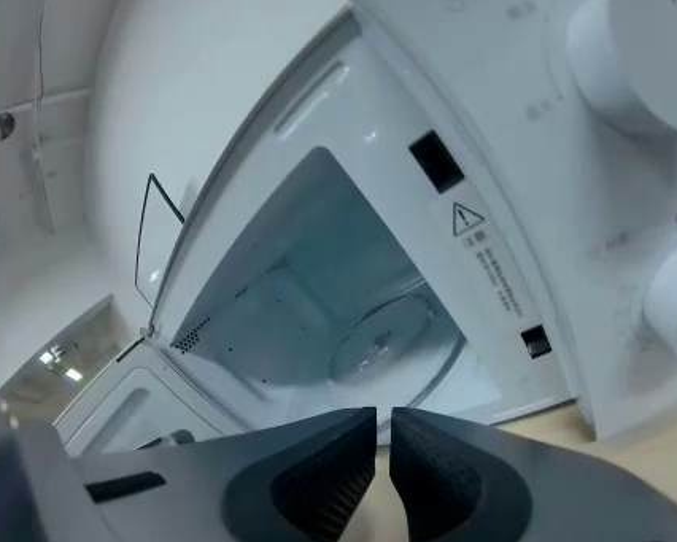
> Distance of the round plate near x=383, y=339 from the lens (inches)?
12.2 in.
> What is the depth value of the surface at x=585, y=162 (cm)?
Depth: 3.8 cm.
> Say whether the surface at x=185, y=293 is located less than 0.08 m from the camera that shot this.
No
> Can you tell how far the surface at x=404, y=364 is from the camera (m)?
Close to 0.241 m.
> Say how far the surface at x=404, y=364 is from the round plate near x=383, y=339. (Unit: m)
0.070 m
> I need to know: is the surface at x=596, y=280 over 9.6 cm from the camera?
No
